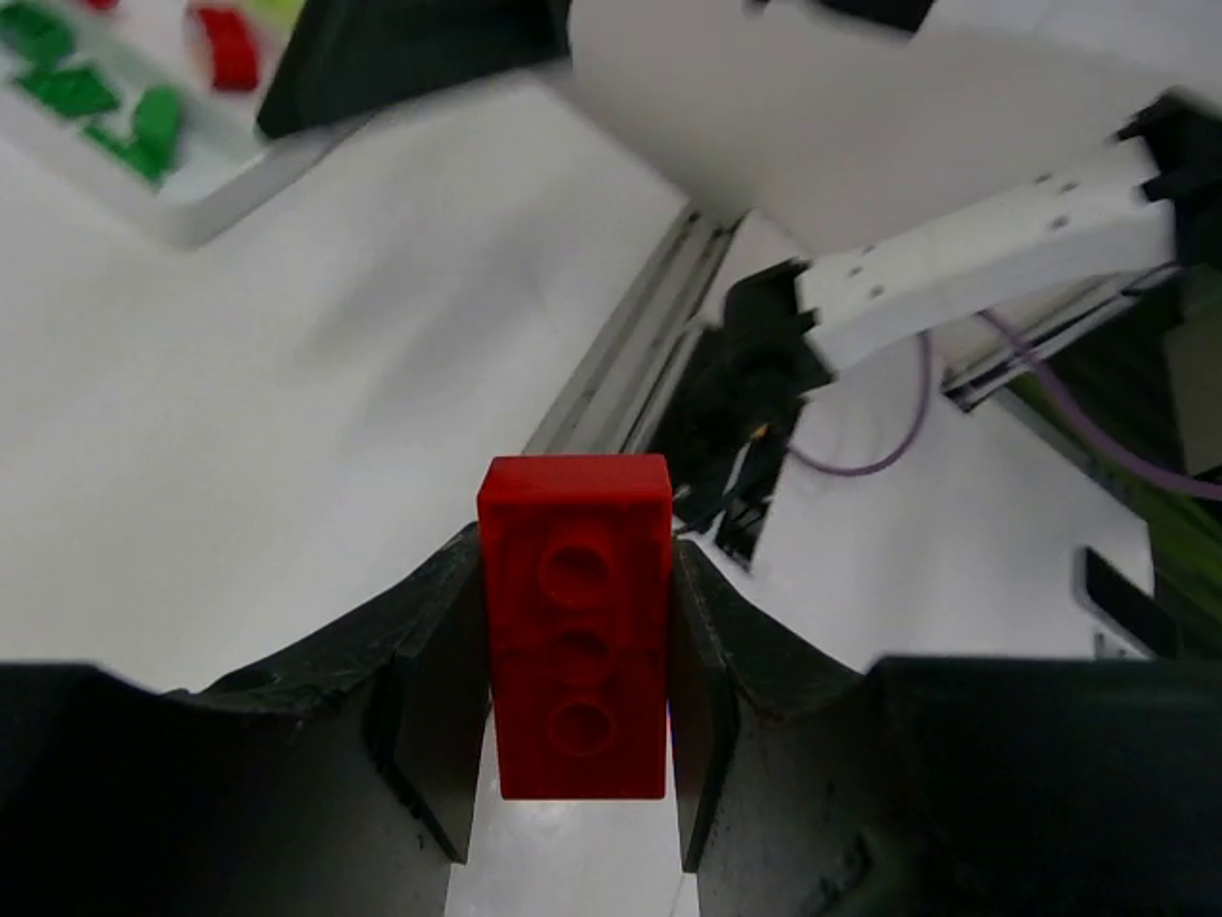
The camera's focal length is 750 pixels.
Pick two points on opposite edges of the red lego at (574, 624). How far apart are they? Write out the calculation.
Real span ≈ 6.4 cm
Endpoints: (574, 457), (574, 797)
Span in the image = 797 − 457 = 340 px
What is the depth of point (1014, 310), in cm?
72.2
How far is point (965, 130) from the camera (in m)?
0.65
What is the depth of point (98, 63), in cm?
49.3
